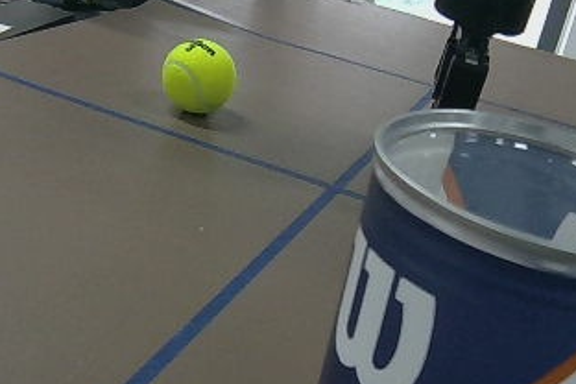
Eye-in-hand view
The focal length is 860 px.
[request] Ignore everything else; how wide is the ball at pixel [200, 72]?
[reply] 65 mm
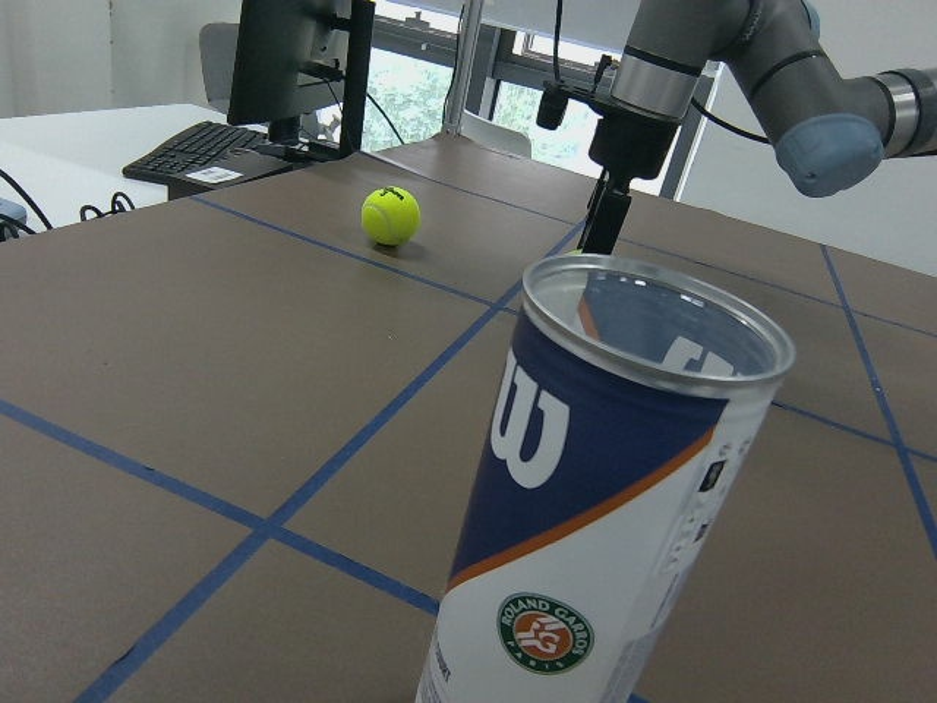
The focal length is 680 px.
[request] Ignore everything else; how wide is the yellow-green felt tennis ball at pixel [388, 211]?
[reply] 65 mm
